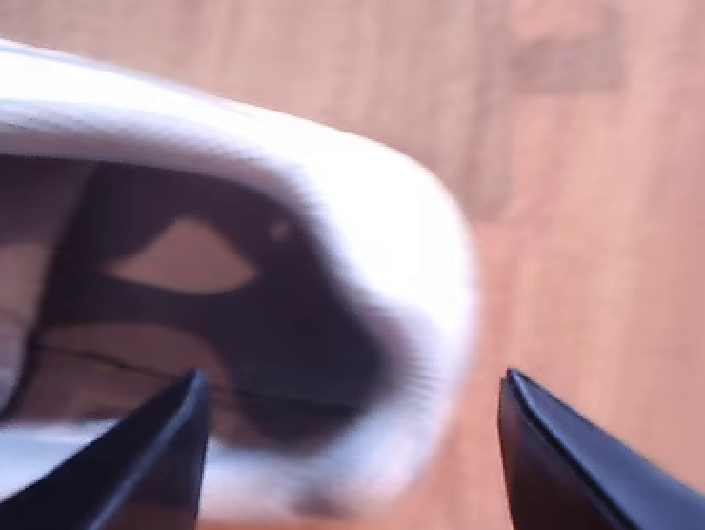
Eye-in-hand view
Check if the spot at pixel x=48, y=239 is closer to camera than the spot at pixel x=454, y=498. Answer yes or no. Yes
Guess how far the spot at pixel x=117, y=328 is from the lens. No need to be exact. 9 in
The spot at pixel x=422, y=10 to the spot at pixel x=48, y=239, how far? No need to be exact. 4 in
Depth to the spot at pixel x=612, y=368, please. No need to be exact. 9 in
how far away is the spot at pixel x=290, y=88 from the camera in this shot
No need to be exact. 9 in
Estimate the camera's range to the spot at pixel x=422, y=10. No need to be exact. 9 in
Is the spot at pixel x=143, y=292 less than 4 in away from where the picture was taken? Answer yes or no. No
